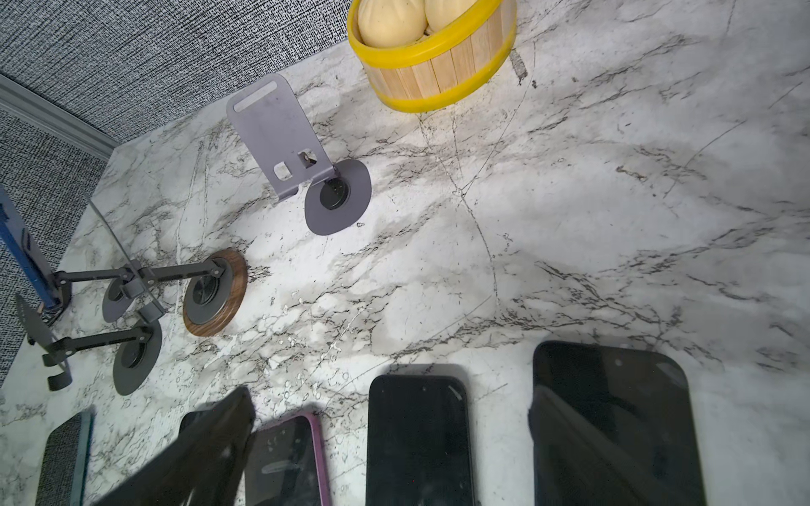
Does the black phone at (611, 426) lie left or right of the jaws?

Right, I think.

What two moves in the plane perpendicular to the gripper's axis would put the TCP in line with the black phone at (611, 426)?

It's 0.117 meters right and 0.063 meters down in the gripper's frame.

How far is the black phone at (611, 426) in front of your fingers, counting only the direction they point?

0.035 meters in the pointing direction.

